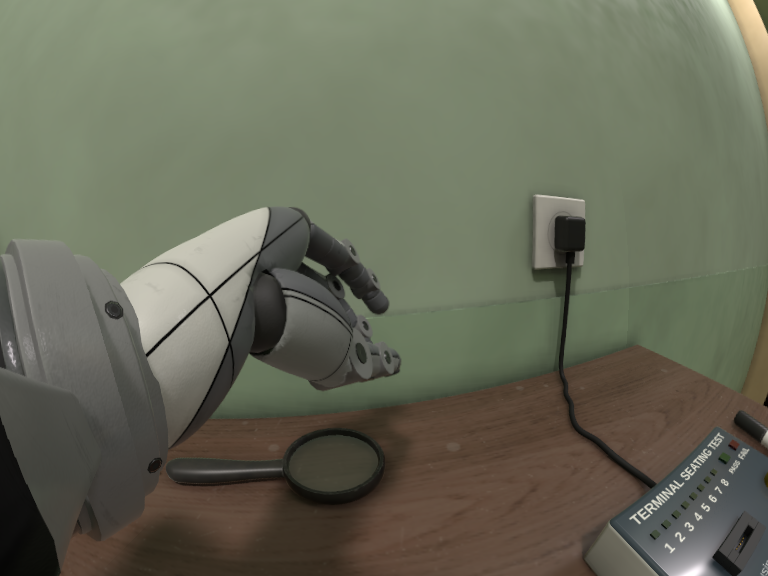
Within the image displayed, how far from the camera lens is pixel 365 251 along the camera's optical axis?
0.950ft

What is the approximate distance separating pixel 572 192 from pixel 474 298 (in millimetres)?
187

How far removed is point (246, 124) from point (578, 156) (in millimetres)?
379

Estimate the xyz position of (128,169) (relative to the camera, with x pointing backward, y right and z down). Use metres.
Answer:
(-0.223, -0.256, -0.119)

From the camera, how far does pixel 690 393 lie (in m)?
0.239

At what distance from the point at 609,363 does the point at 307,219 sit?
44.1 centimetres

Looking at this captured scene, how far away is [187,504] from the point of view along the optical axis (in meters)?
0.165

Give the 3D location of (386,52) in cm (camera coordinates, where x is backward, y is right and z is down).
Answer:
(-25.0, 0.2, -23.6)

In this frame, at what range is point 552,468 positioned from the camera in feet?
0.660

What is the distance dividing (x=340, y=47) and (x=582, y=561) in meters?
0.457

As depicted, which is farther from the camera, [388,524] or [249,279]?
[388,524]

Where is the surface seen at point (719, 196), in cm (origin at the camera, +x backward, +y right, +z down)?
(-42.1, 83.0, -22.6)

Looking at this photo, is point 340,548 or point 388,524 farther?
point 388,524

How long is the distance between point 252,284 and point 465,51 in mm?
340

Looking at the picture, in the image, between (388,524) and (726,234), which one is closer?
(388,524)

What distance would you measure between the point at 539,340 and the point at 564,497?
211 millimetres

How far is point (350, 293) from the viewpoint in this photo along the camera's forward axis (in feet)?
0.969

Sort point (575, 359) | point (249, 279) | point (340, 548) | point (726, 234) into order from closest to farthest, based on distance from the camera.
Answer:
point (249, 279)
point (340, 548)
point (575, 359)
point (726, 234)

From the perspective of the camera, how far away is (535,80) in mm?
284

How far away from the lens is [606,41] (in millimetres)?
288

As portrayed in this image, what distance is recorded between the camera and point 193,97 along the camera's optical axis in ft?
0.732

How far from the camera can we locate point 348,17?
0.233 metres

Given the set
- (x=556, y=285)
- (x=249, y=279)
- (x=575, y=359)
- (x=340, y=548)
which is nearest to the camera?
(x=249, y=279)
